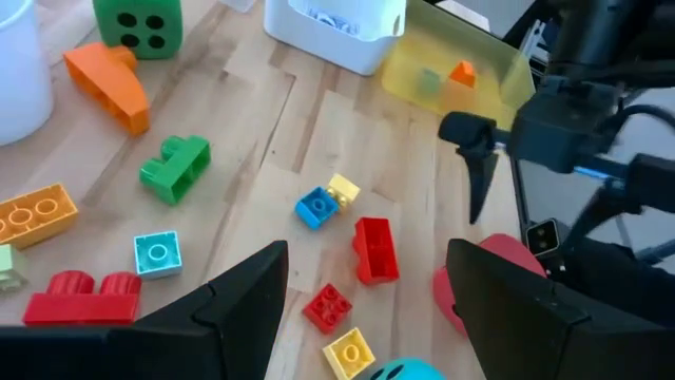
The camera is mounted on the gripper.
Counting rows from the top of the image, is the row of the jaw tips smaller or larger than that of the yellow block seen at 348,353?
The row number is smaller for the jaw tips.
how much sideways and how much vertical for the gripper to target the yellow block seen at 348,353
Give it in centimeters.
Translate 0.3 centimeters left and 18.0 centimeters down.
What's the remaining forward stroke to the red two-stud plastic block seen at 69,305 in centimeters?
Approximately 9.3 centimeters.
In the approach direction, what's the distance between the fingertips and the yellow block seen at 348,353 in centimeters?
Something like 13.8 centimeters.
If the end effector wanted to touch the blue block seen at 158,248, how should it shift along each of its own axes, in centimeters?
Measured from the fingertips in gripper coordinates, the blue block seen at 158,248 lies 16.0 centimeters left, 8.3 centimeters down and 15.0 centimeters forward.
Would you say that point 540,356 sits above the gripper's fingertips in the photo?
No.
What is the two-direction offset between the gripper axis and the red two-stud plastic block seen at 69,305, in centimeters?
Aligning the claw with the red two-stud plastic block seen at 69,305 in the gripper's own frame takes 19.5 centimeters left and 9.5 centimeters down.
